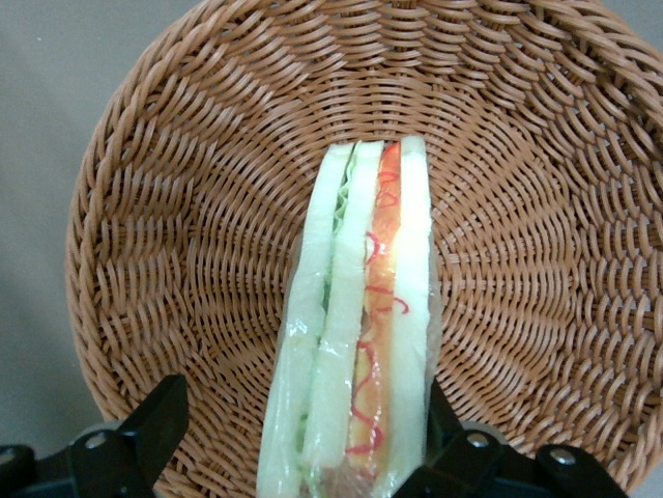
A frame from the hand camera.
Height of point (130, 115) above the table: 5 centimeters
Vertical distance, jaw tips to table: 8 centimeters
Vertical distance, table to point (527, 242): 2 centimeters
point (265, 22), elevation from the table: 4 centimeters
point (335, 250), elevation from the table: 8 centimeters
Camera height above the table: 23 centimeters
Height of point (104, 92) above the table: 0 centimeters
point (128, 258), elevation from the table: 4 centimeters
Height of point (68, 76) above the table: 0 centimeters
